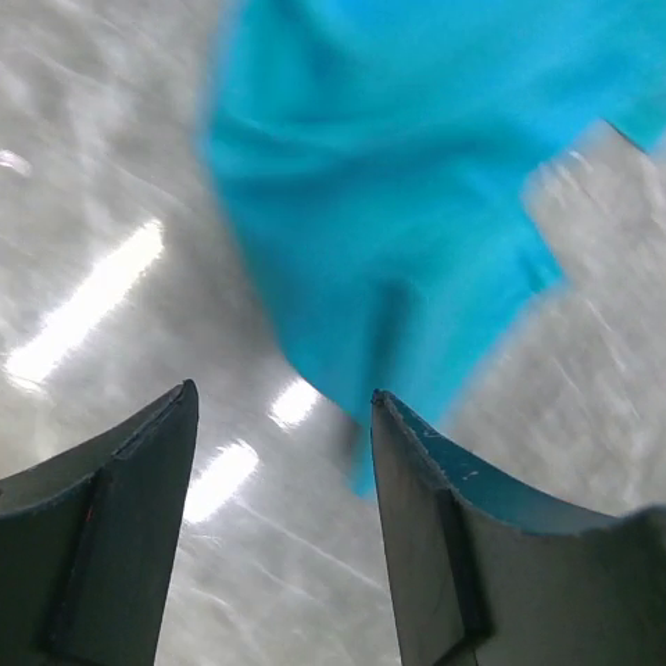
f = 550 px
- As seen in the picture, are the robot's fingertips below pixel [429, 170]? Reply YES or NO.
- YES
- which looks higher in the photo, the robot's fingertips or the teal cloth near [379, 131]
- the teal cloth near [379, 131]
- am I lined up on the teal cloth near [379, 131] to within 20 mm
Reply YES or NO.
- NO
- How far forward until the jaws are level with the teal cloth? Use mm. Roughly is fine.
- 142 mm
